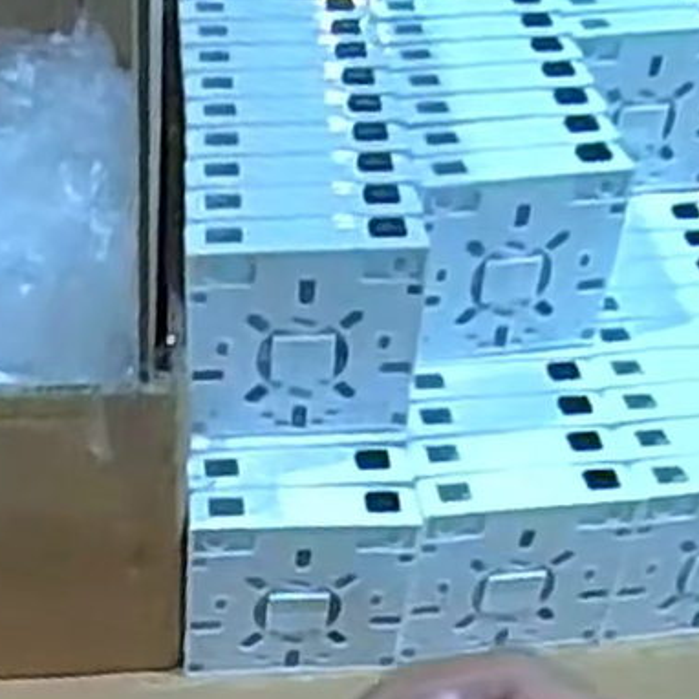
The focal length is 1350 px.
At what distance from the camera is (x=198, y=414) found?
1.678 feet

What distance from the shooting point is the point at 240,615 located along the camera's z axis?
514 millimetres

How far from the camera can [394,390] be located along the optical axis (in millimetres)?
519

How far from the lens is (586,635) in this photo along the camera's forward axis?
56.6 cm

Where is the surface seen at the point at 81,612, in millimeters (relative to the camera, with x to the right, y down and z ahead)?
(-103, 101, 509)

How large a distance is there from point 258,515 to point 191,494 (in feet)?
0.087

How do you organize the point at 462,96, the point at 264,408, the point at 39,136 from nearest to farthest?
1. the point at 264,408
2. the point at 462,96
3. the point at 39,136

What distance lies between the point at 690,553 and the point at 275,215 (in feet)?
0.710

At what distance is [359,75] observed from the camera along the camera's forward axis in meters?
0.568

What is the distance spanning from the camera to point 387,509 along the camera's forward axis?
498mm

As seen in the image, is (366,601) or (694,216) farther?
(694,216)

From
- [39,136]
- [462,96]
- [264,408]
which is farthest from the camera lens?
[39,136]

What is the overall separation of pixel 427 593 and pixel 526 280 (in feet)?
0.433

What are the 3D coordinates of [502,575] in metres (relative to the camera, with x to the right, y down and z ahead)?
(0.060, 0.089, 0.530)

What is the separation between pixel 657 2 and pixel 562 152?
14.2cm

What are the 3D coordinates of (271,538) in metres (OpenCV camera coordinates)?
(-0.028, 0.069, 0.490)

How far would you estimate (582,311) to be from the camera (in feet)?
1.883

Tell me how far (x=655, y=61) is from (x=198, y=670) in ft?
1.117

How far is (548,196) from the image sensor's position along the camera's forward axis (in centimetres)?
53.2

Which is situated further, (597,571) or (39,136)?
(39,136)

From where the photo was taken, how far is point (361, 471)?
51.3cm

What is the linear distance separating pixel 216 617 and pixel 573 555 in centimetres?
14.2
